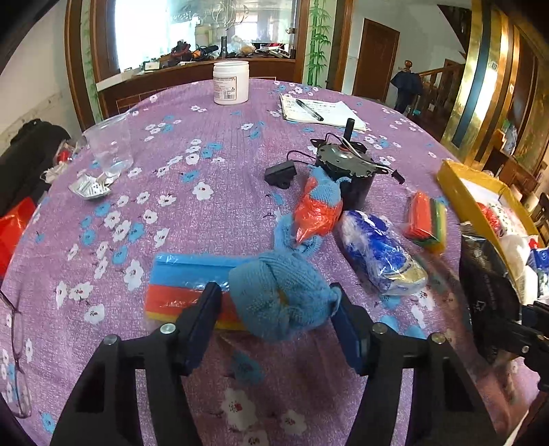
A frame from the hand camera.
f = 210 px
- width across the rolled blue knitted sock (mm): 45
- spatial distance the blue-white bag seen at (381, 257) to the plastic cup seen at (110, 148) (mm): 339
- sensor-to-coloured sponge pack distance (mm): 178
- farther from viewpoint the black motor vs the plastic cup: plastic cup
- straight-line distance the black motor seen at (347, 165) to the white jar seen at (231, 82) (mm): 385
